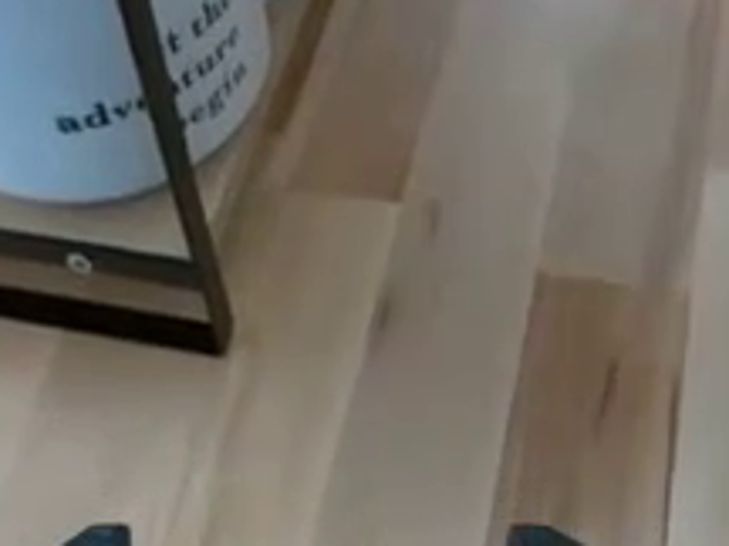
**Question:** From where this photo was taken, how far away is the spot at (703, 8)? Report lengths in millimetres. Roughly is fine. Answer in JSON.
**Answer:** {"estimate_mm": 399}

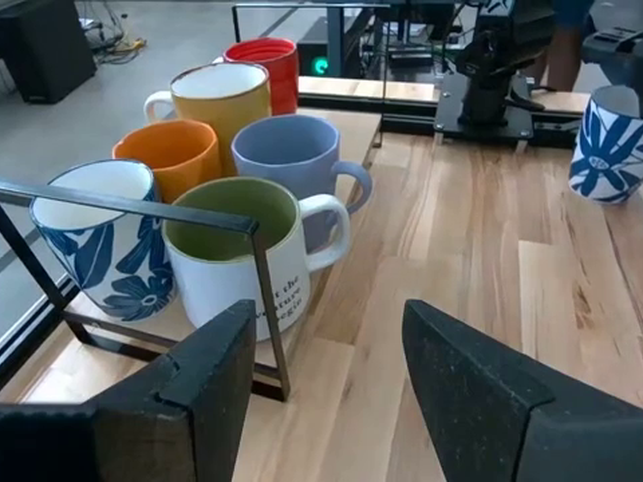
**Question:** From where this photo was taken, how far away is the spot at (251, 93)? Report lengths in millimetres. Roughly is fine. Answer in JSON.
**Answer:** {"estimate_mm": 386}

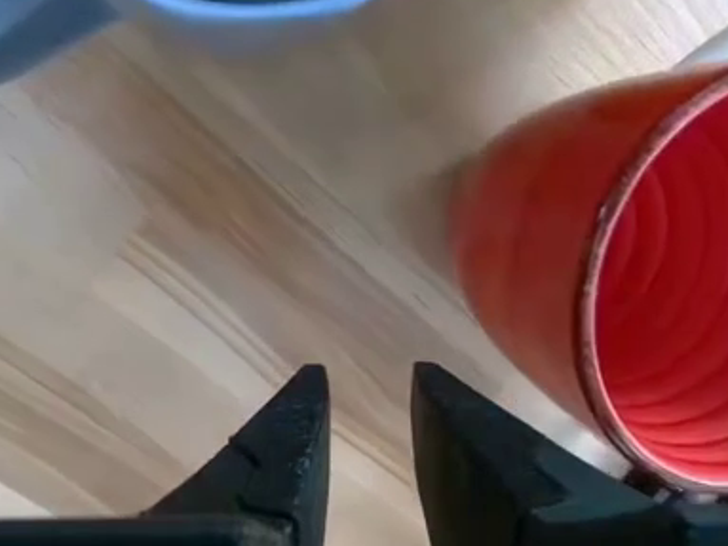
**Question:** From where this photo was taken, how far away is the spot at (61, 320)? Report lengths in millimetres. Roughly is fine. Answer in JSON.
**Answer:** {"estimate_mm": 233}

